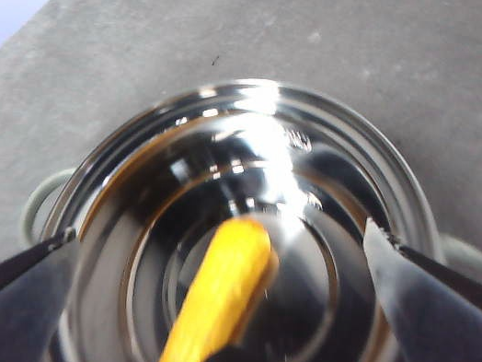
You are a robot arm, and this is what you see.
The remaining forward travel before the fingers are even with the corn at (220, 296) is 10.9 centimetres.
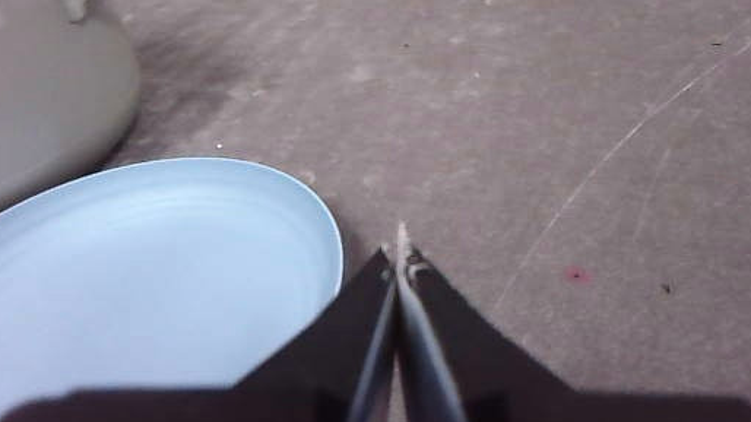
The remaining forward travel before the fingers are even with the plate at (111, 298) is 13.8 centimetres.
